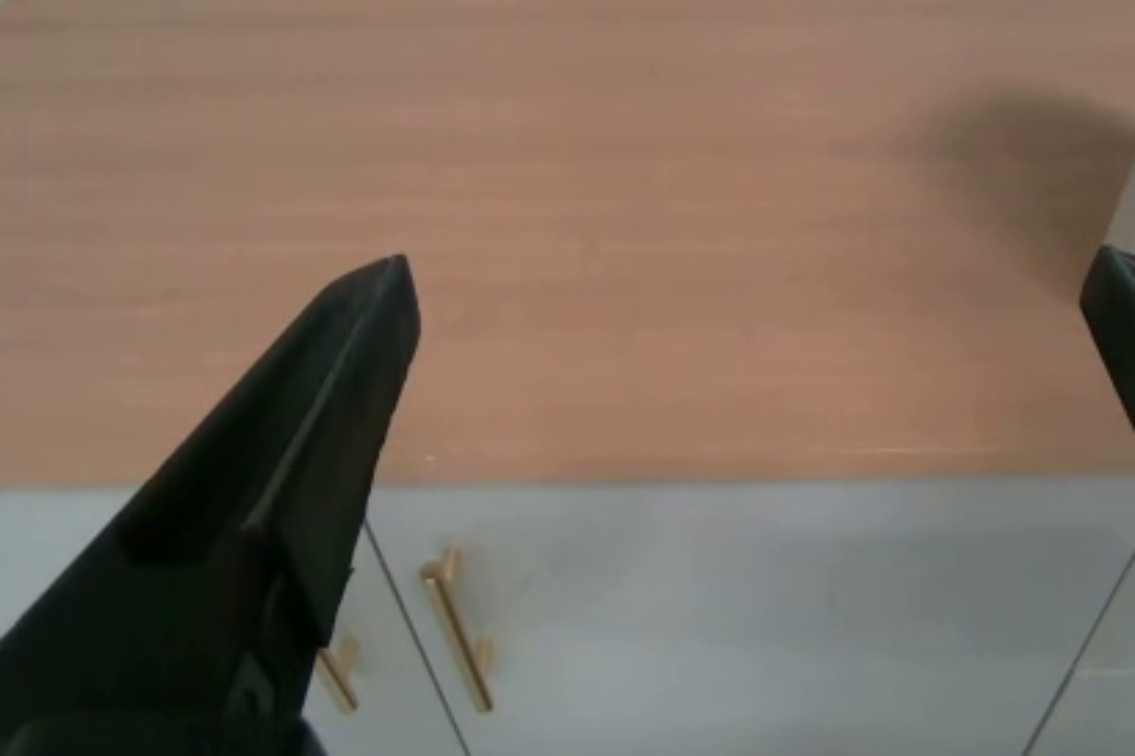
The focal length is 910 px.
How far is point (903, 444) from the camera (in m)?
0.40
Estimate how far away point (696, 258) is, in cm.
49.7
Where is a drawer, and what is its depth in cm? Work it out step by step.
Position in the image: (798, 632)
Edges: (418, 639), (1088, 627)
Apparent span = sqrt((1088 - 418)^2 + (639 - 627)^2) = 670 px
Actual span: about 39.5 cm
Depth = focal length * actual span / apparent span = 910 * 39.5 / 670 = 53.6 cm
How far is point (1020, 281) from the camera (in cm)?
48.1
